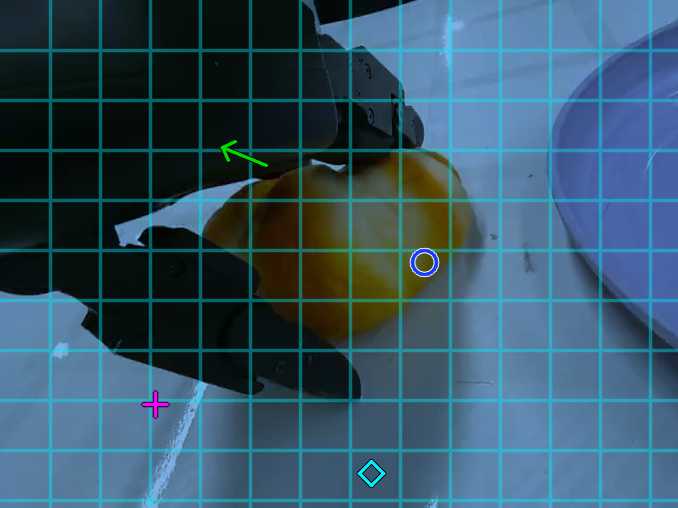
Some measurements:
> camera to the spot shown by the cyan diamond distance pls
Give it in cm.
Approx. 11.8 centimetres.
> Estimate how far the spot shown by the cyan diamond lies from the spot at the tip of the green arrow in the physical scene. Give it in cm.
Approx. 9.8 centimetres.
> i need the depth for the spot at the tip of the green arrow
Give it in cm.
Approx. 6.8 centimetres.
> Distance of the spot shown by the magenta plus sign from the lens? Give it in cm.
Approx. 16.2 centimetres.
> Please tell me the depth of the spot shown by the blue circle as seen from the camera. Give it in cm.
Approx. 14.3 centimetres.
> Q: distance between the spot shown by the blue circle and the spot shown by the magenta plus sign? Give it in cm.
Approx. 11.7 centimetres.
